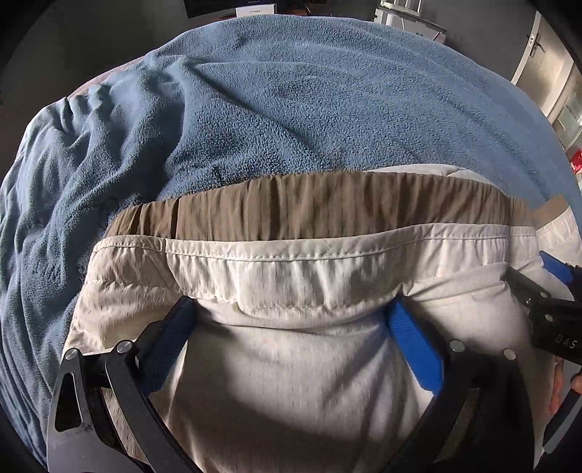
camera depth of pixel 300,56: 212 mm
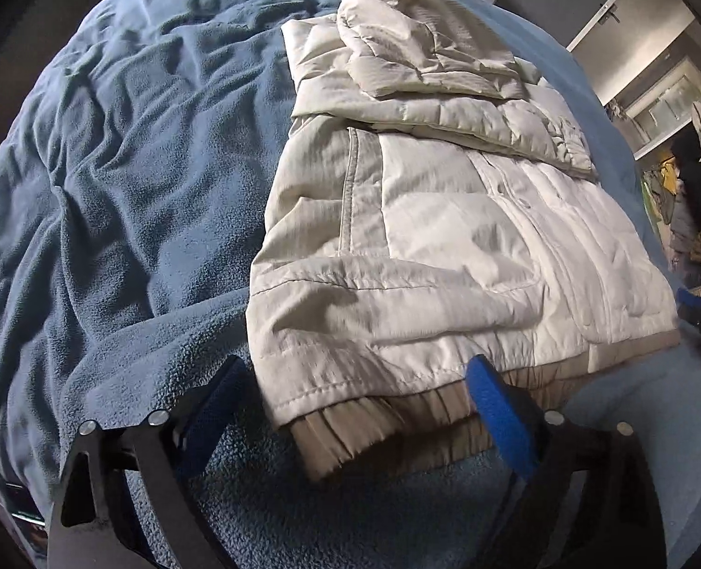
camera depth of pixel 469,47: 276 mm
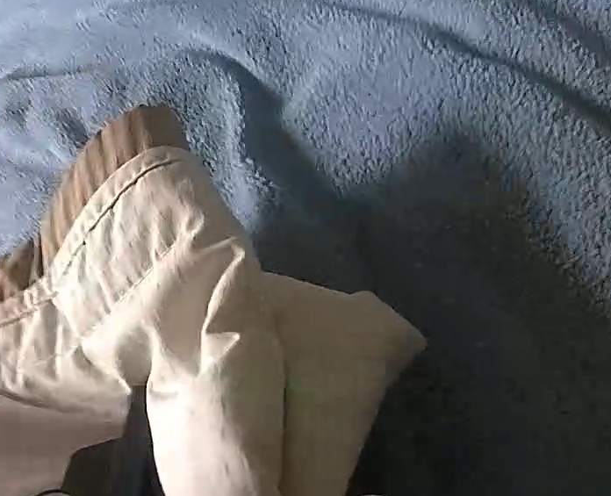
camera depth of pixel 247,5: 202 mm
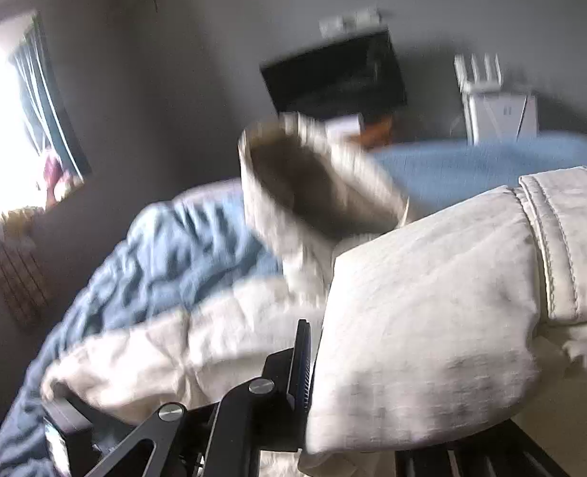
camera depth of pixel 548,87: 989 mm
